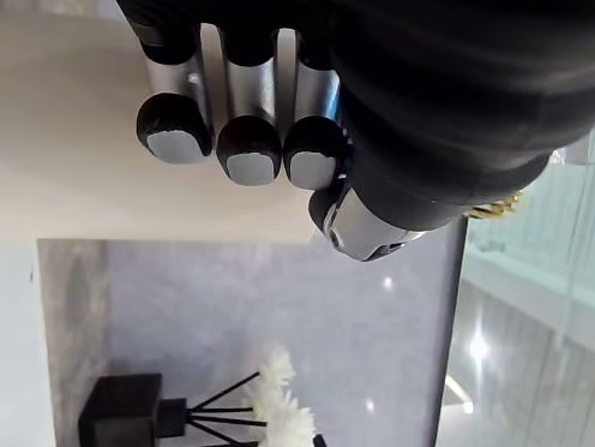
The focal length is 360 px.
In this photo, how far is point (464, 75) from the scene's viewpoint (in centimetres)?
5.4

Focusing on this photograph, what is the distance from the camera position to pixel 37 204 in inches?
5.10

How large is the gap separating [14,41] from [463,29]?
14.1cm

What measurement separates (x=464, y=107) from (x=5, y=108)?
0.138m

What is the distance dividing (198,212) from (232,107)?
0.151 ft

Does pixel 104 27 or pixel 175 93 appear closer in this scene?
pixel 175 93

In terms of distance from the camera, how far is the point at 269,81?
0.329 ft

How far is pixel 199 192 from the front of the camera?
0.437 ft

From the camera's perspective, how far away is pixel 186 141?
0.325 ft

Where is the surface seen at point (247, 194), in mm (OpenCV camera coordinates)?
(-18, -11, 135)

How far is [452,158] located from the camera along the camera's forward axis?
65 millimetres

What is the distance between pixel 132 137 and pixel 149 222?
0.033m

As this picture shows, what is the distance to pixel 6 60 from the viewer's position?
0.118 m

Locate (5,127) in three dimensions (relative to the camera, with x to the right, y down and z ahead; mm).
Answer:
(-97, -32, 119)

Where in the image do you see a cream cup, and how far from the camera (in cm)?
(38, 83), 11.9 cm

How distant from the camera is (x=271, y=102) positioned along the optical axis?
10.7 centimetres

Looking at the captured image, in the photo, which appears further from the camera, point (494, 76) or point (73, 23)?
point (73, 23)

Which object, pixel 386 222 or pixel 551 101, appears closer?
pixel 551 101
